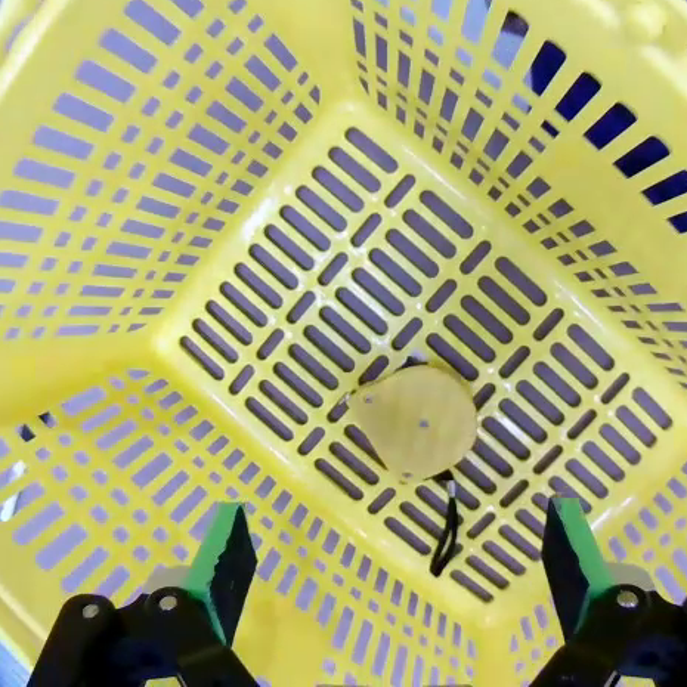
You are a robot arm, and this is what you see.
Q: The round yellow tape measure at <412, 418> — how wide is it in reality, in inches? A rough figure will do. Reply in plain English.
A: Probably around 2 in.
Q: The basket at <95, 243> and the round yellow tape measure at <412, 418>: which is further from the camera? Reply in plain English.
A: Probably the round yellow tape measure.
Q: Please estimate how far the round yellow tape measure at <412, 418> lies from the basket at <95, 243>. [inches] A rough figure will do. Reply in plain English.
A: 7 in or so.
